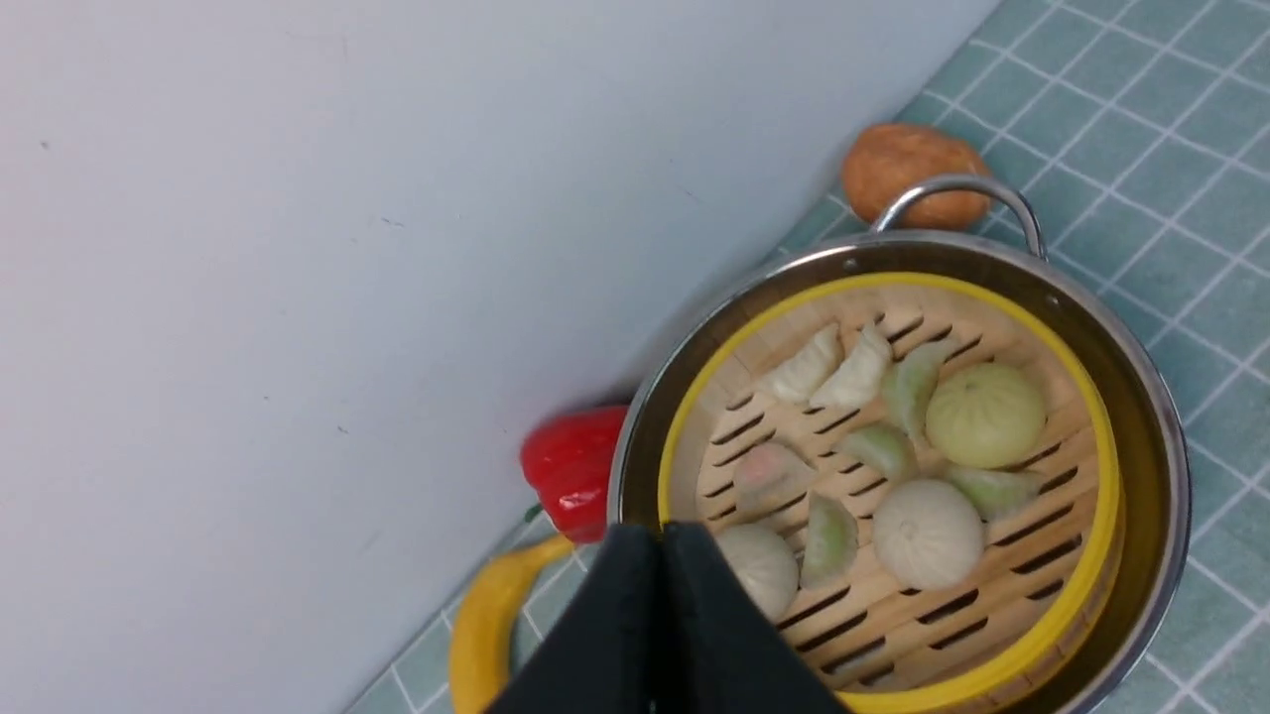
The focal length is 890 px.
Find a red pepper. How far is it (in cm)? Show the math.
Location: (571, 444)
Edges: (555, 528), (576, 413)
Span in the image = sqrt((576 - 555)^2 + (528 - 413)^2) = 117 px
Actual span ≈ 6.9 cm
Distance from the camera = focal length * actual span / span in the image = 890 * 6.9 / 117 = 52.5 cm
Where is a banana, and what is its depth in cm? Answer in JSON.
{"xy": [496, 596], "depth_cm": 55.8}
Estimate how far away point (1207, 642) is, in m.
0.384
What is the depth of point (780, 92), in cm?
51.3
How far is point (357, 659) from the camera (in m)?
0.559
